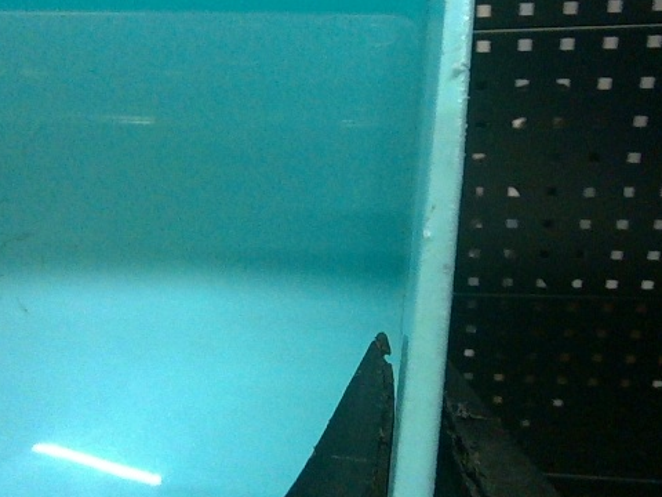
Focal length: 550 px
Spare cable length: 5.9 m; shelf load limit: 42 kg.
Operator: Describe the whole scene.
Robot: A smooth, light blue container-like surface with a raised rim fills most of the view, with a bright streak of reflected light near the bottom left. Dark, worn gripper fingers come up from the bottom edge, one on each side of the rim. On the right is a dark panel with rows of small square holes.
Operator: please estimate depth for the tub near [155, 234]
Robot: 17.5 cm
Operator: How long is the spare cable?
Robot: The spare cable is 5.9 m long.
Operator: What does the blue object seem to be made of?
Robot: Smooth, glossy plastic
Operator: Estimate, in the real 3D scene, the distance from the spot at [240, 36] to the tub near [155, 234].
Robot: 6.6 cm
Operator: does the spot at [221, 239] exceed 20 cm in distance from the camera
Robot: Nope
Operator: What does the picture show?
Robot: It shows dark gripper fingers on either side of the rim of an empty-looking light blue container, next to a dark perforated panel.
